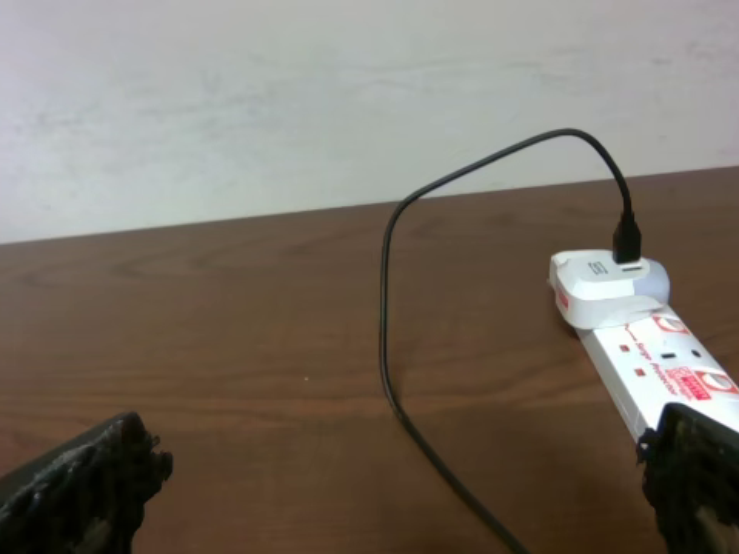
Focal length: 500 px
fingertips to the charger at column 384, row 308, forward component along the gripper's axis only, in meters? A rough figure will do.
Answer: 0.29m
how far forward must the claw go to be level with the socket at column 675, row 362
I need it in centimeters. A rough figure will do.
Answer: 18cm
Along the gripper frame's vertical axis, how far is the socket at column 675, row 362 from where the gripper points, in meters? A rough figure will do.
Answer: Down: 0.10m
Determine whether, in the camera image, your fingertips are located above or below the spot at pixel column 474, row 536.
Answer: Above
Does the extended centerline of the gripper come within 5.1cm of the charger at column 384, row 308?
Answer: No
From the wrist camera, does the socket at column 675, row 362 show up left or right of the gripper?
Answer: Right
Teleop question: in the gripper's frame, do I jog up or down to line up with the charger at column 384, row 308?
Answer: Down
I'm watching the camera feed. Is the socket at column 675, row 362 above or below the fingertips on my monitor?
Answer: Above
